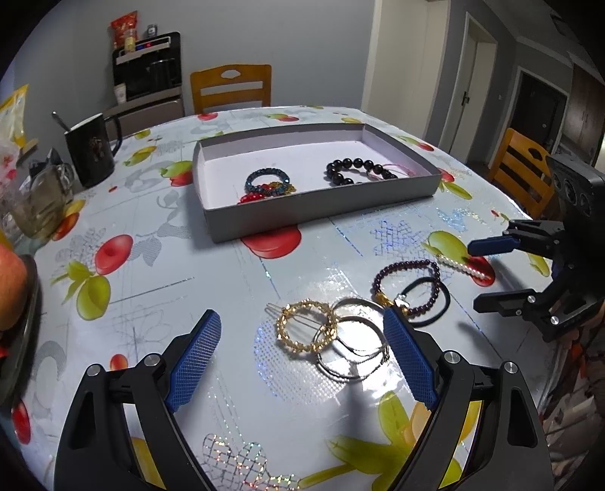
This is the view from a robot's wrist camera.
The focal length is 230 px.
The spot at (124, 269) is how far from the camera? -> 6.5 in.
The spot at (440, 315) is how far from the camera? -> 6.1 in.
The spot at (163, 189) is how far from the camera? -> 10.1 in.
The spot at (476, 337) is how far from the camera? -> 5.5 in.
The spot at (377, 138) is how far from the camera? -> 14.0 in.
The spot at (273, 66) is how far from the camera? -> 42.8 in.
